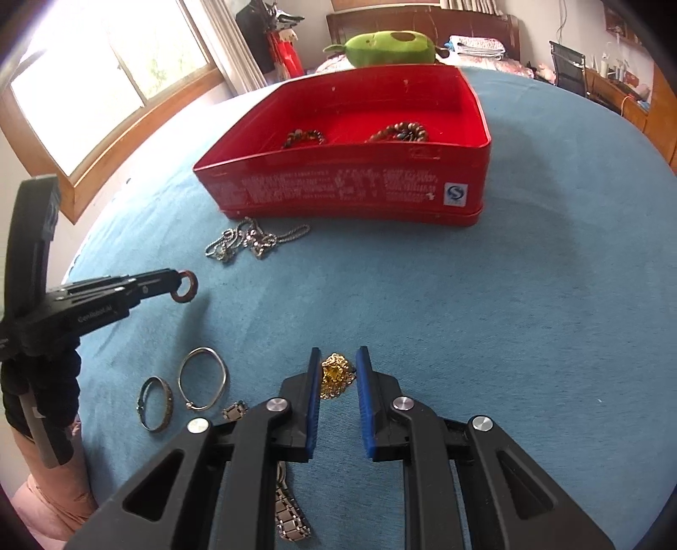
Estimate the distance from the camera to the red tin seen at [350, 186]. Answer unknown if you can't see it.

Approximately 17.5 cm.

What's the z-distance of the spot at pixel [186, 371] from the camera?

Approximately 17.3 cm.

